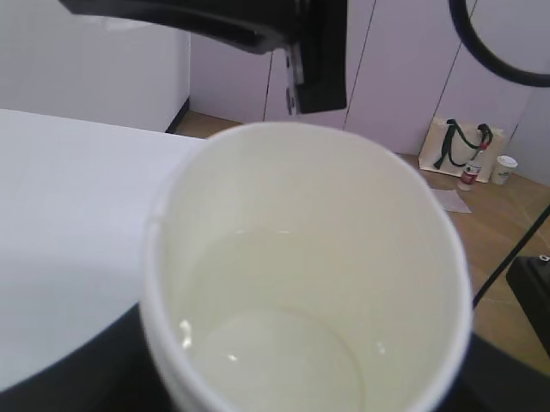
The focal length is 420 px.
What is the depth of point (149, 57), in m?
1.387
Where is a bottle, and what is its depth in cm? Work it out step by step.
Position in the image: (473, 167)
Endpoints: (462, 190), (484, 143)
Span in the image = √((484 − 462)² + (190 − 143)²) = 52 px
Physical span ≈ 23.9 cm
Depth = focal length × physical span ÷ span in the image = 420 × 23.9 ÷ 52 = 193.0 cm
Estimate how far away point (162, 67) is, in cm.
155.8
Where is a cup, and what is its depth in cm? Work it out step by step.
Position in the image: (504, 165)
Endpoints: (492, 180), (510, 157)
Span in the image = √((510 − 492)² + (180 − 157)²) = 29 px
Physical span ≈ 13.2 cm
Depth = focal length × physical span ÷ span in the image = 420 × 13.2 ÷ 29 = 191.2 cm
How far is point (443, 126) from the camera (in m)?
1.991
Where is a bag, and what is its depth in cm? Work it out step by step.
Position in the image: (451, 145)
Endpoints: (457, 176), (468, 125)
Span in the image = √((468 − 457)² + (176 − 125)²) = 52 px
Physical span ≈ 24.2 cm
Depth = focal length × physical span ÷ span in the image = 420 × 24.2 ÷ 52 = 195.5 cm
